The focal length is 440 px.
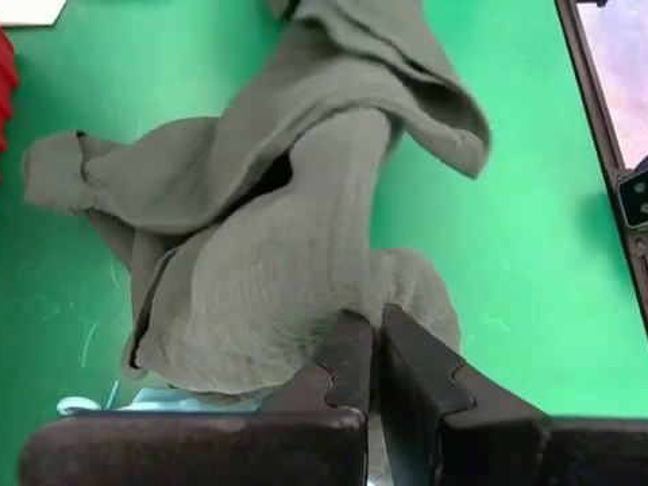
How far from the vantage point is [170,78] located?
0.396 meters

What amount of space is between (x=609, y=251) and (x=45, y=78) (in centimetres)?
52.0

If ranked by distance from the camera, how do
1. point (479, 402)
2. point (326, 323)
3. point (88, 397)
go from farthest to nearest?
point (88, 397) → point (326, 323) → point (479, 402)

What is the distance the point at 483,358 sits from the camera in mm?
343

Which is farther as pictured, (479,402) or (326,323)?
(326,323)

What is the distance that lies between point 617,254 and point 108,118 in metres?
0.459

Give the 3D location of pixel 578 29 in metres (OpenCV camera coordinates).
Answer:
(0.257, -0.216, 0.442)

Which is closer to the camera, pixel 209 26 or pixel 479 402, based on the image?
pixel 479 402

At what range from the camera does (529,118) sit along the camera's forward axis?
1.341 ft

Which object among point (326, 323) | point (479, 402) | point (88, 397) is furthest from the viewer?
point (88, 397)

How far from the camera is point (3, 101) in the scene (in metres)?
0.365

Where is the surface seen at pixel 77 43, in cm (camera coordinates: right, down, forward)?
(-22.8, -18.4, 39.9)

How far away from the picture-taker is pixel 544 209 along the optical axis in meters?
0.383

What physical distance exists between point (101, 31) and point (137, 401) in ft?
1.095

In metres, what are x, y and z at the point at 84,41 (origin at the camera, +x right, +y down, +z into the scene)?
(-0.222, -0.187, 0.401)

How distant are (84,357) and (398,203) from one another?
0.908ft

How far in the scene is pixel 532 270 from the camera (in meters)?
0.367

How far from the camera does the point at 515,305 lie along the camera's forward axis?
1.173 ft

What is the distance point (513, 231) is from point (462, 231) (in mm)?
45

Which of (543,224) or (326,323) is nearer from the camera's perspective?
(326,323)

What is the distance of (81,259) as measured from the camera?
0.343 meters

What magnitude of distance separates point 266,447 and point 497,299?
356mm

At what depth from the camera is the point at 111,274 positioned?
342 mm
